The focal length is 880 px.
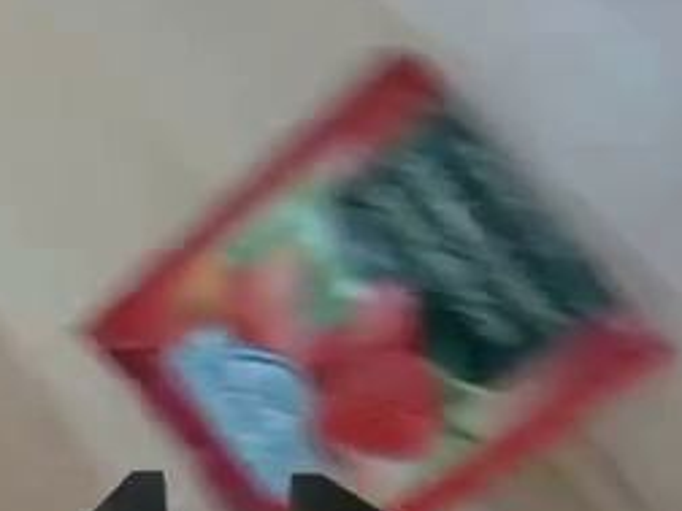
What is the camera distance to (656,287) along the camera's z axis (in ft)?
0.495

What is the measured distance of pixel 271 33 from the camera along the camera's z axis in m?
0.165

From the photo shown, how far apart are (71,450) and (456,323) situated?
0.249 ft

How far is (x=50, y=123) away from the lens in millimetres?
171

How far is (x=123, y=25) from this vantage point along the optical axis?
0.557ft

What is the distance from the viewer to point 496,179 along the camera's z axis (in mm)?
155

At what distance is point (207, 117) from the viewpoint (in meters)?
0.165

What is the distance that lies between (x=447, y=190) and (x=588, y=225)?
0.074 feet

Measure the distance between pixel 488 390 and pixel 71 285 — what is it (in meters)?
0.079

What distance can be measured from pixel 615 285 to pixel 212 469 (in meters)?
0.074

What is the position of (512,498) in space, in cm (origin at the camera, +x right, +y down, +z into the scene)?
(2.8, 4.0, 15.0)

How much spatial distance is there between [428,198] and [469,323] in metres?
0.022

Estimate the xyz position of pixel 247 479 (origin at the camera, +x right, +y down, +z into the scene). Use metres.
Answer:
(-0.017, 0.041, 0.158)

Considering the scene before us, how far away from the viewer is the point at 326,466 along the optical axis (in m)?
0.156

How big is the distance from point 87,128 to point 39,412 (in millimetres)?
57

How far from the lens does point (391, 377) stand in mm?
155

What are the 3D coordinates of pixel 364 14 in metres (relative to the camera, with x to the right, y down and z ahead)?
(0.003, -0.041, 0.162)

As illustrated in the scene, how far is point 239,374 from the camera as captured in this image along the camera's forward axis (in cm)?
16.0
